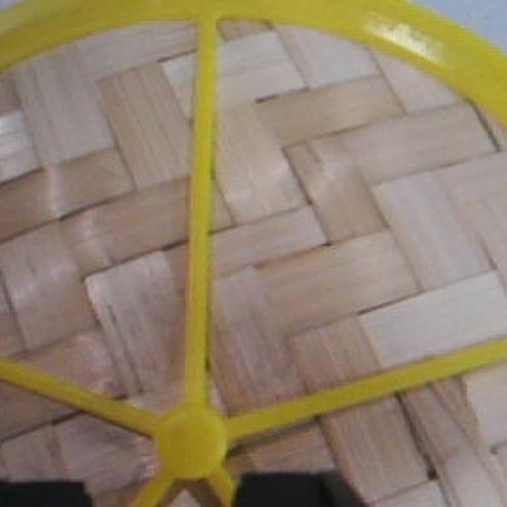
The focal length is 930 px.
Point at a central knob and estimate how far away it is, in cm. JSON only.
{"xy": [190, 437], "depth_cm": 18.1}
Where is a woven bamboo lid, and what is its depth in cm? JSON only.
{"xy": [265, 226], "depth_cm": 19.4}
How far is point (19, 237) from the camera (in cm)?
20.0
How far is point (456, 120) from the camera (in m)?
0.20
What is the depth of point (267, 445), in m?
0.18
